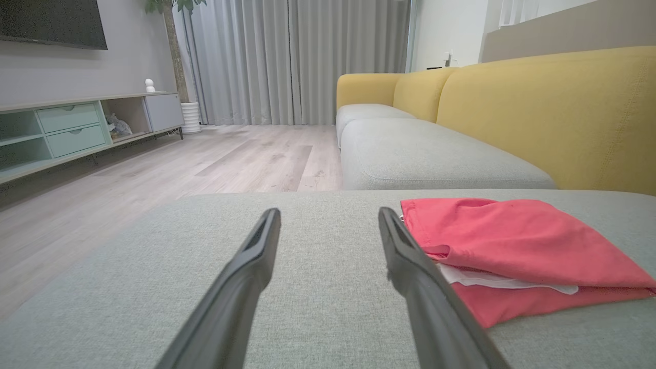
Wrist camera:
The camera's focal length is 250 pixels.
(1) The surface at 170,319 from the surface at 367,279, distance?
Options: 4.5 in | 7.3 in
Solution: 7.3 in
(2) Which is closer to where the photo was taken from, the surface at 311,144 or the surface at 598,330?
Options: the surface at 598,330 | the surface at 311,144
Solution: the surface at 598,330
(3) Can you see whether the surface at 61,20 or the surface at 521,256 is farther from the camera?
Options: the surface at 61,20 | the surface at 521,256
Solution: the surface at 61,20
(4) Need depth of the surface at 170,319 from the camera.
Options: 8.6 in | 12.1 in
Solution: 8.6 in
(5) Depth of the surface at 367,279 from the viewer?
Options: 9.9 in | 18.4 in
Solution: 9.9 in
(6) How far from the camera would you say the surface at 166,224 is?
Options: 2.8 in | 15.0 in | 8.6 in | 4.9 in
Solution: 15.0 in
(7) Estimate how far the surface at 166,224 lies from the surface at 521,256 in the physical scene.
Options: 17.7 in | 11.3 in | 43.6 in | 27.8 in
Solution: 17.7 in
